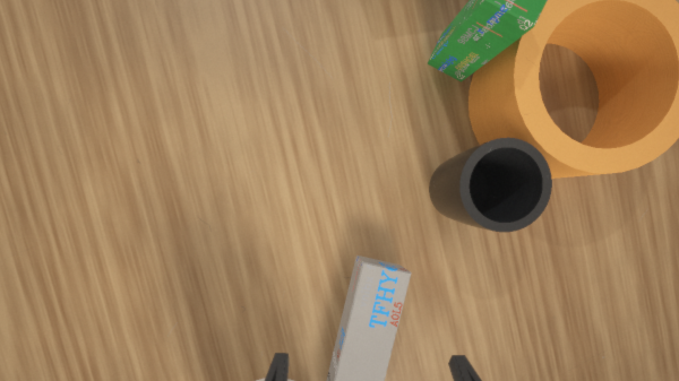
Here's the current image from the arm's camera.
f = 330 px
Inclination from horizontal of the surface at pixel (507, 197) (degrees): 86 degrees
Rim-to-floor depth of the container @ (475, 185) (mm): 47 millimetres
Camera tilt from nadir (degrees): 6 degrees
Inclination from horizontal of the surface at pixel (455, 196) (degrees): 89 degrees
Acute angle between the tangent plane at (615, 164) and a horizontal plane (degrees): 0 degrees
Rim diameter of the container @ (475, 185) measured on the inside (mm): 39 millimetres
